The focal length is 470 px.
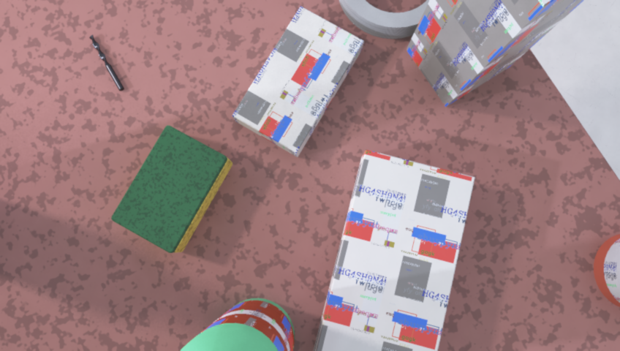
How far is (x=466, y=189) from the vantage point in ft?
1.269

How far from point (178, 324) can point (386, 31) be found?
1.053 feet

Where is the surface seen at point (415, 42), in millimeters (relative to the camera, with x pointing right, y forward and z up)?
(93, 414, 117)

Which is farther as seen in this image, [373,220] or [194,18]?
[194,18]

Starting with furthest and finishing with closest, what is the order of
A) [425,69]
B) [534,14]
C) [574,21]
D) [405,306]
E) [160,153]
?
[574,21] > [425,69] > [160,153] > [405,306] > [534,14]

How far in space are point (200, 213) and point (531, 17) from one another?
29.0cm

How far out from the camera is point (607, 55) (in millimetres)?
1153

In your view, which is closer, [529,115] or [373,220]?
[373,220]

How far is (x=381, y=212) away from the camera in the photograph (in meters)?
0.385

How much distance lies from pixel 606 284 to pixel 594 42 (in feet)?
3.205

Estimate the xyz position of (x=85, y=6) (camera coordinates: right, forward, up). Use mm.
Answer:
(-215, 453, 162)

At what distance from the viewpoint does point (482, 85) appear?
0.438 meters

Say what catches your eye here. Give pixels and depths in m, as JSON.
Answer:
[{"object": "sponge", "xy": [172, 190], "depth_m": 0.395}, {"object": "box", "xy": [298, 81], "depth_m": 0.417}]

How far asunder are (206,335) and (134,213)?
166mm

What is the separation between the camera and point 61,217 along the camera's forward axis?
1.394 ft

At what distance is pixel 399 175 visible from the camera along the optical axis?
0.389 meters

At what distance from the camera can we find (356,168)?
0.428 m

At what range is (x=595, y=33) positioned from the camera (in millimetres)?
1161
